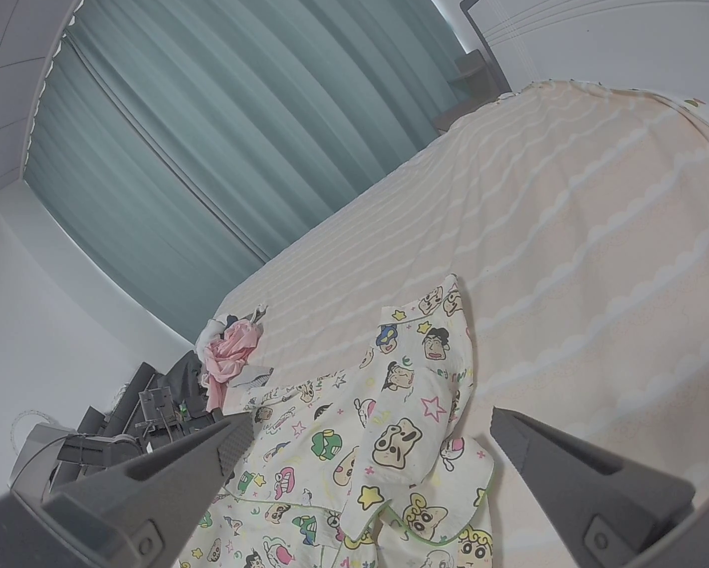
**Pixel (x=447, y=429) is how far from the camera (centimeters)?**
It's about 23.2 cm away.

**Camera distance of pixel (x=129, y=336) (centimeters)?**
Pixel (x=129, y=336) sits about 204.6 cm away.

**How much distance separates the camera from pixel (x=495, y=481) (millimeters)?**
176 mm from the camera.

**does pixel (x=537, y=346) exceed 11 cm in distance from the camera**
Yes

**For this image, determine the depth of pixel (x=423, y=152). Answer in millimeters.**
Pixel (x=423, y=152) sits about 976 mm away.

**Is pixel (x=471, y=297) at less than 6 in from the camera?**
No

